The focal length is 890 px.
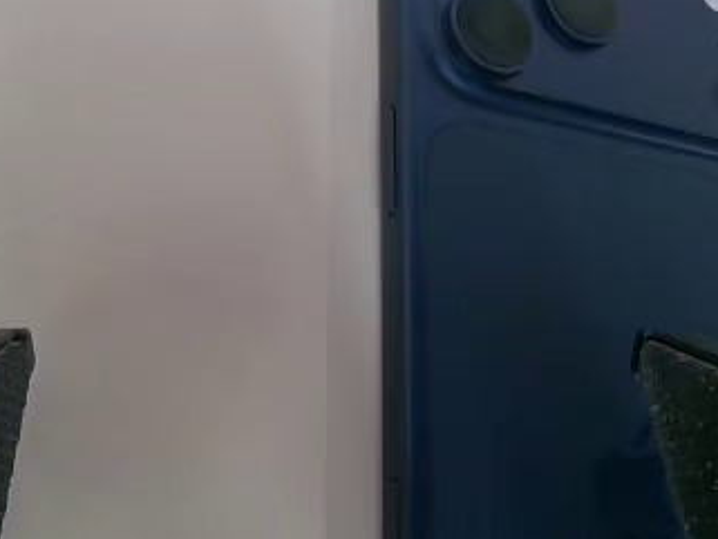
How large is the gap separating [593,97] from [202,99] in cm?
6.8

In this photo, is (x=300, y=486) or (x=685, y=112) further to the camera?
(x=685, y=112)

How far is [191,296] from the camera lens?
0.120 meters

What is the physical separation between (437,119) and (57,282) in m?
0.064

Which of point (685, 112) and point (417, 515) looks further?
point (685, 112)

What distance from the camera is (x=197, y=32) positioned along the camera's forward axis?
133mm

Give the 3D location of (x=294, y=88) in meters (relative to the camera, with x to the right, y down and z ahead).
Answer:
(-0.010, -0.028, 0.139)

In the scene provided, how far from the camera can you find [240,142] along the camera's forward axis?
0.432 feet

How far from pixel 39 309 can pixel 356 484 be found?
0.050m

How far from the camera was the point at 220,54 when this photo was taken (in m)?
0.134

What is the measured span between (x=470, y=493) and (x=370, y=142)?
5.6 centimetres

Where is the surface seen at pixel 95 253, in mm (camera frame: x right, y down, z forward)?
(-35, -2, 115)

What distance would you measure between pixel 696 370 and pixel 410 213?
0.052m

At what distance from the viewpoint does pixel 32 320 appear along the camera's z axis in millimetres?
108

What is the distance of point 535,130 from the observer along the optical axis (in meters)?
0.149

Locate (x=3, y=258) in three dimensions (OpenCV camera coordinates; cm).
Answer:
(-4.5, -0.1, 10.9)

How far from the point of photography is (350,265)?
0.441ft

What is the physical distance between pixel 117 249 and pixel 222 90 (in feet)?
0.103

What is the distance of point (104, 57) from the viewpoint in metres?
0.124

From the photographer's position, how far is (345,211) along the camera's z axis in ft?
0.449
